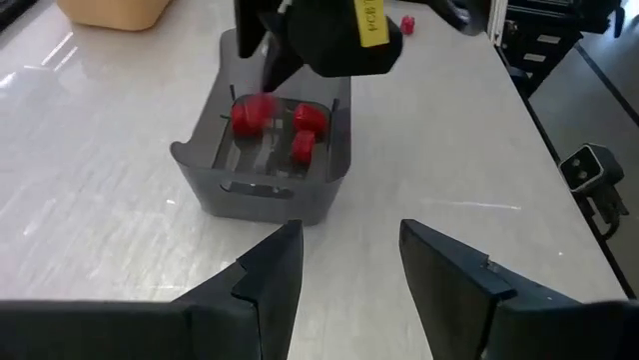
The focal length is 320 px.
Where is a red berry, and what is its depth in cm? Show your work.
Position in the image: (305, 136)
Edge pixels: (299, 162), (306, 130)
Apparent size = sqrt((306 - 299)^2 + (162 - 130)^2) = 33 px
Physical size: about 3.7 cm
Distance from the camera = focal length * physical size / apparent size = 320 * 3.7 / 33 = 35.9 cm
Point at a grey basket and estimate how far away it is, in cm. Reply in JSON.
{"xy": [250, 184], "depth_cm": 24.6}
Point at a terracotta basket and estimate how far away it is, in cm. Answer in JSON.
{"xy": [132, 15], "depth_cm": 43.0}
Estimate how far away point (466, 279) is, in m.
0.07
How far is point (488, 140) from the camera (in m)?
0.41
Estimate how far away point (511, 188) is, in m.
0.36
